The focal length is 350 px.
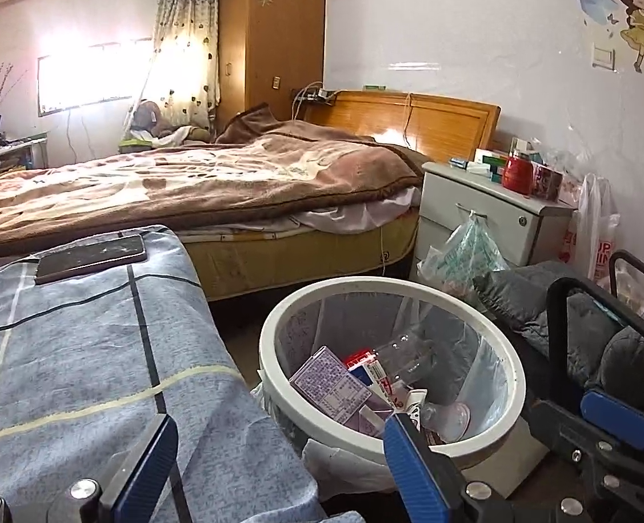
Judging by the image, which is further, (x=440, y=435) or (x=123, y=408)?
(x=440, y=435)

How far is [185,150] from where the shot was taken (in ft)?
6.073

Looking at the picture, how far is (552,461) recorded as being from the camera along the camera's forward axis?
0.696m

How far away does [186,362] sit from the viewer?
24.0 centimetres

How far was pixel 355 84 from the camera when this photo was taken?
77.56 inches

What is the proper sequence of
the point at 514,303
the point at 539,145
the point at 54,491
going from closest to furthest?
the point at 54,491
the point at 514,303
the point at 539,145

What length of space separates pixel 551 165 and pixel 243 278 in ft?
3.281

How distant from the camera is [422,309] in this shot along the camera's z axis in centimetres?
39.3

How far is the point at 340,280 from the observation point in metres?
0.387

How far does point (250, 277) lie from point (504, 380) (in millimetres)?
704

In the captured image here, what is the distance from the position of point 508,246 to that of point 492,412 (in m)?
0.635

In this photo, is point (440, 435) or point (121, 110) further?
point (121, 110)

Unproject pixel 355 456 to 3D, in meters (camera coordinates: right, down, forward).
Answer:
(0.023, 0.115, 0.188)

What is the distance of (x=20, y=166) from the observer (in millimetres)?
1749

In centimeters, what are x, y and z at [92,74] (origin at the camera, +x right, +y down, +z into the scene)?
(-169.7, -159.8, 206.4)

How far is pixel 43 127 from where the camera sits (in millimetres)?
2000

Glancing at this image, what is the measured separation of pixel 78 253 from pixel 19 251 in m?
0.364

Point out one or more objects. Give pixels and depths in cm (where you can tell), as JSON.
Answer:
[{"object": "curtain", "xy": [186, 47], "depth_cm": 229.6}, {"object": "window", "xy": [87, 78]}]
